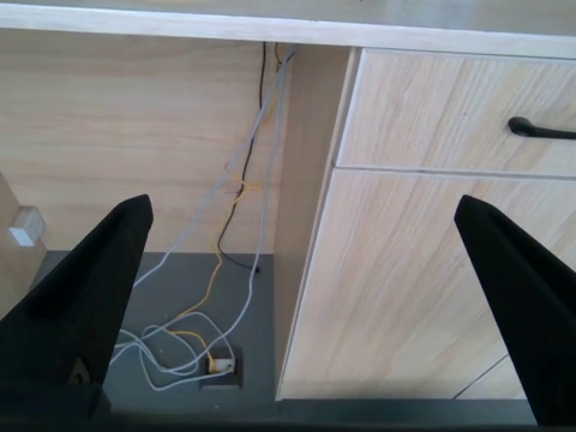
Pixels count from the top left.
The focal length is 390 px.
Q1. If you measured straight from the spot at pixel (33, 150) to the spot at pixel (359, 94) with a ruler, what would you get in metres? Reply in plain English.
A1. The spot at pixel (33, 150) and the spot at pixel (359, 94) sit about 1.00 m from each other.

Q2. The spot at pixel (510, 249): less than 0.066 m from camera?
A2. No

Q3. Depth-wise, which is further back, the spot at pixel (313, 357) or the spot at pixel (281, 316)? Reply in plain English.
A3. Depth comparison of the spot at pixel (313, 357) and the spot at pixel (281, 316): the farther is the spot at pixel (281, 316).

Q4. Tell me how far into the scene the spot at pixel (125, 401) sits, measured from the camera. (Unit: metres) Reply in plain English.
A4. The distance from the camera to the spot at pixel (125, 401) is 1.05 m.

